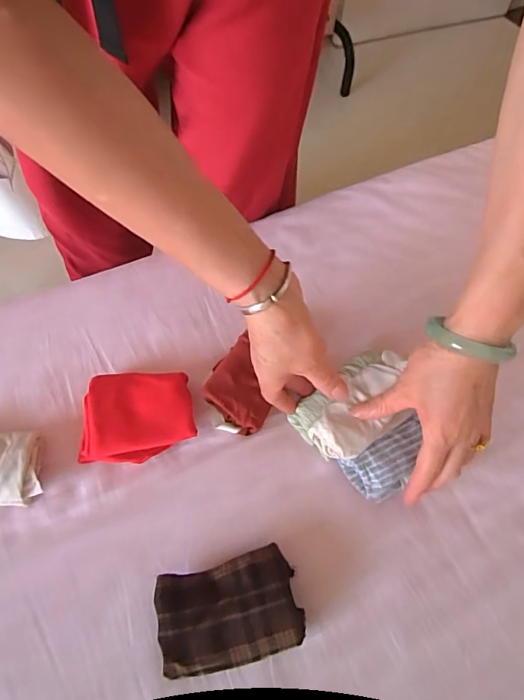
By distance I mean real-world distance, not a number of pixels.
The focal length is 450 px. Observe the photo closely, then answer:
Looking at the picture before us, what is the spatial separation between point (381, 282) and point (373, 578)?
0.321 meters

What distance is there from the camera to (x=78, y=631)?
0.344 meters

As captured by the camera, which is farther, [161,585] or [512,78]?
[161,585]

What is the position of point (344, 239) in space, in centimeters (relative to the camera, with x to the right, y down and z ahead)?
(10.5, -14.0, 56.8)

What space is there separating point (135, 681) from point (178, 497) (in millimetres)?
133

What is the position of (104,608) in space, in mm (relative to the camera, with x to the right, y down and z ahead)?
(-124, 204, 354)

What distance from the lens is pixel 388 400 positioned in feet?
1.223

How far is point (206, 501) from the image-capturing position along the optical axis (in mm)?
396

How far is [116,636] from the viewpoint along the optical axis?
1.132ft

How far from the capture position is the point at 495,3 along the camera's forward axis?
181.0 cm

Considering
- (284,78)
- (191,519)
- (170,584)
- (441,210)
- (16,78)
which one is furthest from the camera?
(441,210)

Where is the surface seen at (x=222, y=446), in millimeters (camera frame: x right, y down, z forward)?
(-37, 91, 422)

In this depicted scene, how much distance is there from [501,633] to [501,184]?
34.3 cm

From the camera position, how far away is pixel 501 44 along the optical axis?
1.819 m

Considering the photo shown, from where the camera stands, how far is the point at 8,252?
1102mm

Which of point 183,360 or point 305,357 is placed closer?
point 305,357

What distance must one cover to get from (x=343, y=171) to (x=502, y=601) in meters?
1.927

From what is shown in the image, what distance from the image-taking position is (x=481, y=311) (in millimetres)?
308

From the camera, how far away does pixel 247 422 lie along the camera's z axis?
16.32 inches

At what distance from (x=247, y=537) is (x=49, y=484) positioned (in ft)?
0.598

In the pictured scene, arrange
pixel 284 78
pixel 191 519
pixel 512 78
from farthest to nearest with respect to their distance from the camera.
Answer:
pixel 284 78 > pixel 191 519 > pixel 512 78

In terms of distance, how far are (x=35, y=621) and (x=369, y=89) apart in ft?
7.202

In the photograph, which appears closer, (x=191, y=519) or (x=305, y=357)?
(x=305, y=357)
